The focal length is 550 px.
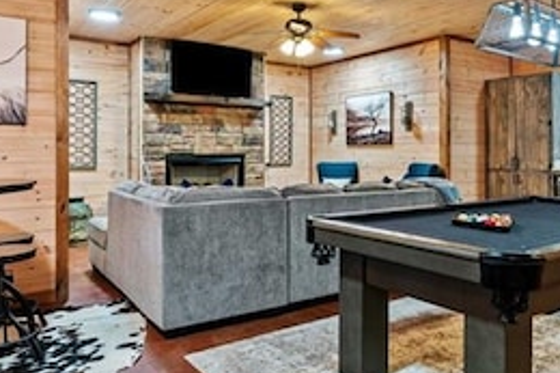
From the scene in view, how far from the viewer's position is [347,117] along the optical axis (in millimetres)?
8600

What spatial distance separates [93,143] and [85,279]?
3085 mm

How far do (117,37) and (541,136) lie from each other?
5531mm

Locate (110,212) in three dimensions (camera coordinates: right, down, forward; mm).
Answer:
(-1348, 183, 4654)

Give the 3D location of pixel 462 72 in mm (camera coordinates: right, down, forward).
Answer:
(2401, -1510, 6870)

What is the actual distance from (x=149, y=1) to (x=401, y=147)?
3.91 meters

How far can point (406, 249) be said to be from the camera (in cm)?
231

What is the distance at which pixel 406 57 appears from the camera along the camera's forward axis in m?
7.35

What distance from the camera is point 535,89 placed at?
20.5 ft

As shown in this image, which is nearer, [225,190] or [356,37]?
[225,190]

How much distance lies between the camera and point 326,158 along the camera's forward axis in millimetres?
9229

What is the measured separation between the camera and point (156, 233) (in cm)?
358

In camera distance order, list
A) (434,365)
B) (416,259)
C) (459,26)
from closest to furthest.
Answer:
(416,259)
(434,365)
(459,26)

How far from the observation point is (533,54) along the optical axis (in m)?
3.48

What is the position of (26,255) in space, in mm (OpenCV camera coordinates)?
(-1394, 364, 3266)

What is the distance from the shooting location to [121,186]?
4590mm

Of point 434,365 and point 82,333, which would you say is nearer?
point 434,365

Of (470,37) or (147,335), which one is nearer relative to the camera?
(147,335)

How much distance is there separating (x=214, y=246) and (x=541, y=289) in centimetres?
211

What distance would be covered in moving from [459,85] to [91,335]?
17.3 ft

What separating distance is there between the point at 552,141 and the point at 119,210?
187 inches

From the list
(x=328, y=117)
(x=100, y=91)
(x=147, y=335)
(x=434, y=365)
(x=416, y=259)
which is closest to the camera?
(x=416, y=259)

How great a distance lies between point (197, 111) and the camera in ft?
25.3
